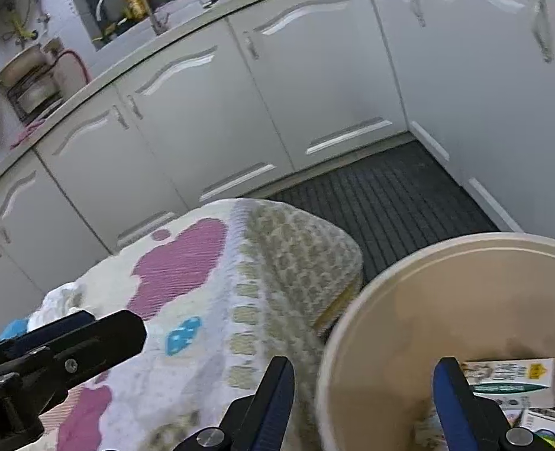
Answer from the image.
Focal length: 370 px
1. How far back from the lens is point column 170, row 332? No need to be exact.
~268 mm
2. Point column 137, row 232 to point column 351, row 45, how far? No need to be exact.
~1117 mm
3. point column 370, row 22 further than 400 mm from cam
yes
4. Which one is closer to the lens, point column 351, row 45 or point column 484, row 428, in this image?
point column 484, row 428
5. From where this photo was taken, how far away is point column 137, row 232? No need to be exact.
~1520 mm
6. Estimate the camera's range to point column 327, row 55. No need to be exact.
~1148 mm
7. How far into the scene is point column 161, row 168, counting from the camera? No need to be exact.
~1363 mm
